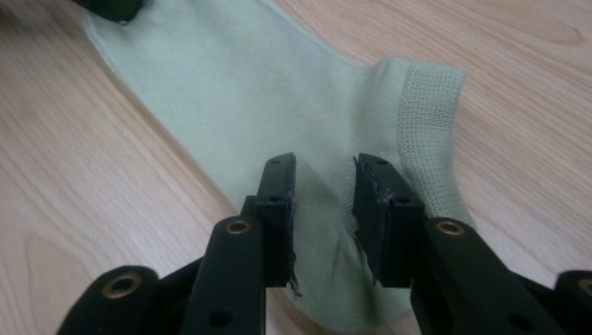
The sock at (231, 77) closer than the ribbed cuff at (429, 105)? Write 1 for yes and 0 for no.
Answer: 0
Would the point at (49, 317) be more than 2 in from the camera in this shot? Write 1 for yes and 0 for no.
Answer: 1
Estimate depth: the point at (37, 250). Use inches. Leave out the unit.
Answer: 4.5
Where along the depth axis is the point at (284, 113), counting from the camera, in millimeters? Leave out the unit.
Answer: 110
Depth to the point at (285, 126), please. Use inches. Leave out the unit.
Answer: 4.3
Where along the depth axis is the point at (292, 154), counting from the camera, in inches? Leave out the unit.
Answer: 3.8
